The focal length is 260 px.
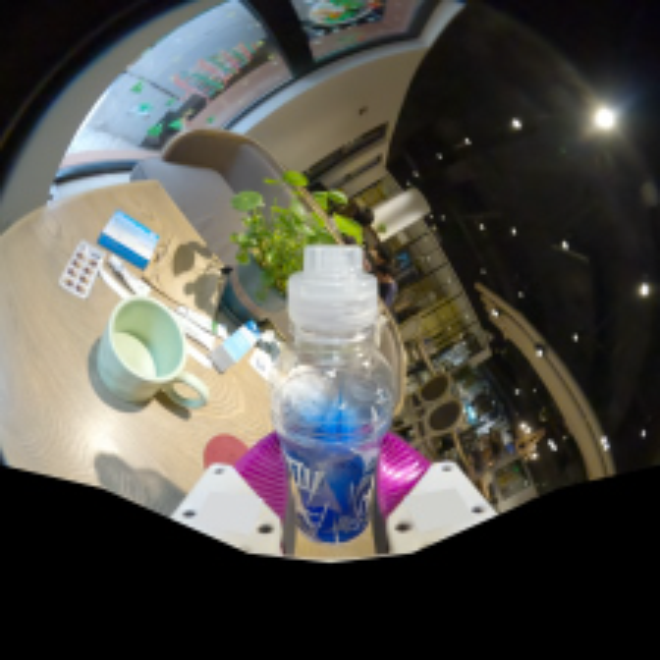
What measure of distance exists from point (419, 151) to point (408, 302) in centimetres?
355.3

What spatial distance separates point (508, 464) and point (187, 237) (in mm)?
6092

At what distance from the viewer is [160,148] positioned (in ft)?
2.983

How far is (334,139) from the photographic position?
97.44 inches

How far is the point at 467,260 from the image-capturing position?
188.64 inches

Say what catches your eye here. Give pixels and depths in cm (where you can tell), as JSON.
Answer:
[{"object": "leafy green plant", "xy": [290, 225], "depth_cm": 38.5}, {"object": "blue label", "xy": [328, 472]}, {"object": "worktop", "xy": [89, 369]}, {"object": "clear plastic water bottle", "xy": [334, 399]}, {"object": "small blue-and-white box", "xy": [128, 243], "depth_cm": 27.8}, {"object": "pale green mug", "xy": [145, 352], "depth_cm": 26.7}]

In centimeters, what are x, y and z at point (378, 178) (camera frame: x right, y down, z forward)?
(109.9, -351.9, 522.4)

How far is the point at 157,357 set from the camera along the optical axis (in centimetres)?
27.0

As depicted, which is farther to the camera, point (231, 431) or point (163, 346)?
point (231, 431)

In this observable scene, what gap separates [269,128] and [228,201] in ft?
2.823

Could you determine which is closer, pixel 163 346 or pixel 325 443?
pixel 325 443

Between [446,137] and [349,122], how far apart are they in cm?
171.6

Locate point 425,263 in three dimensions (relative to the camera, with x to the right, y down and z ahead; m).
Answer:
(2.247, -1.549, 5.738)

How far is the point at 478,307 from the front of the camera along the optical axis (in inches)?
209.00

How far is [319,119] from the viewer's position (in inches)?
67.37

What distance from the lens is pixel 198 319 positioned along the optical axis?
38.8 cm

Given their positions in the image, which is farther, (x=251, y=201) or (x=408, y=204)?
(x=408, y=204)

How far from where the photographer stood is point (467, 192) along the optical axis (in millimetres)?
3319
